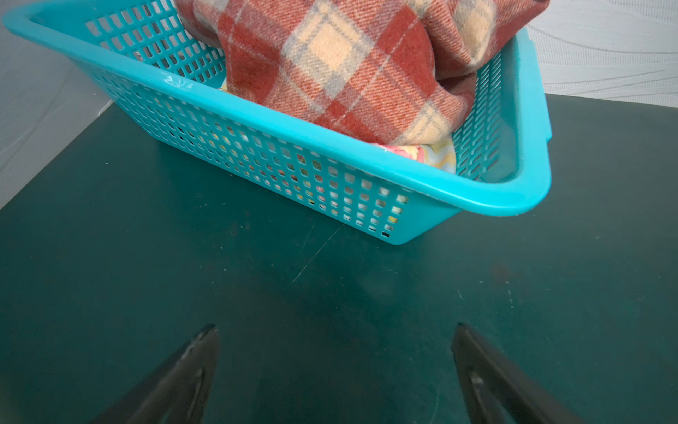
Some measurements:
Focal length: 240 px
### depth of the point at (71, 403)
Depth: 131 millimeters.

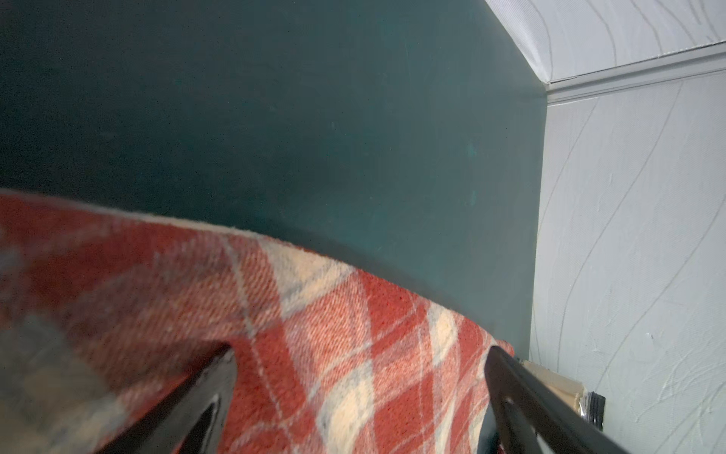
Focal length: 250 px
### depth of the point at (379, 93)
Depth: 152 millimeters.

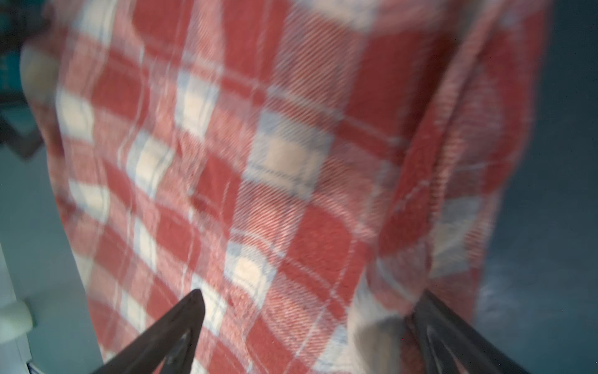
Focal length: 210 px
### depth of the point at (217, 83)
Depth: 121 millimeters.

